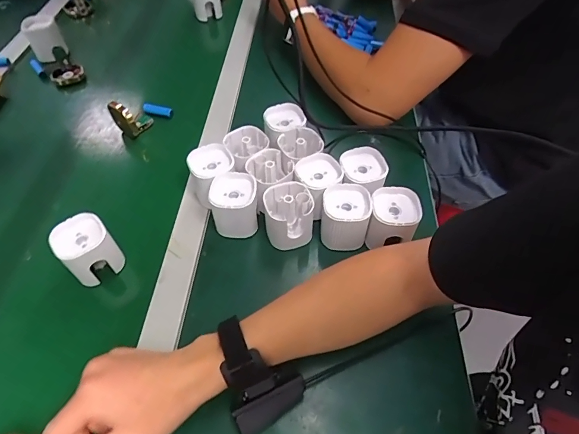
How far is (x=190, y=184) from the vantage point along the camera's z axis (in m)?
0.53

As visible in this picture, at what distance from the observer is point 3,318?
43.3 cm

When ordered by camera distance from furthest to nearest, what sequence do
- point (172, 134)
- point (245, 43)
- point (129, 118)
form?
point (245, 43) → point (172, 134) → point (129, 118)

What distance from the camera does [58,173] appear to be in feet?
1.92

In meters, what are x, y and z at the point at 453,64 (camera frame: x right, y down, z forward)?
(0.231, -0.215, 0.542)

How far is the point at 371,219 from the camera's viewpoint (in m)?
0.44

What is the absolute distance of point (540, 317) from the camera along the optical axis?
27.1 centimetres

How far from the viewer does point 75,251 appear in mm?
422

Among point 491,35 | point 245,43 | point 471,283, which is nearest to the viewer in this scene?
point 471,283

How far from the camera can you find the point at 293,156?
0.50 m

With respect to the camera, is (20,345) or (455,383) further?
(20,345)

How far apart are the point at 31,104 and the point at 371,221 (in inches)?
25.53

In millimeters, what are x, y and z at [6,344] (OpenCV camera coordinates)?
(-308, 138, 419)

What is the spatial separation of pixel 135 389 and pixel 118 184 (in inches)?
15.77

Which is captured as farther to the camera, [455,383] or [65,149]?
[65,149]

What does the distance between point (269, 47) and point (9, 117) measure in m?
0.48

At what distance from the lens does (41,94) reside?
71.1cm

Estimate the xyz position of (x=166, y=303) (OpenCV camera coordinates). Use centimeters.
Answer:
(-13.9, 9.8, 43.8)

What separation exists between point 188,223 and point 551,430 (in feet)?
1.35

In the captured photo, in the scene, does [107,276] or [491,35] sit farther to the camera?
[491,35]

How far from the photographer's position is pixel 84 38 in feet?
3.01

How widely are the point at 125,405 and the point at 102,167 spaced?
43.5 cm

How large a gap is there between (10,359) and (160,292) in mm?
168
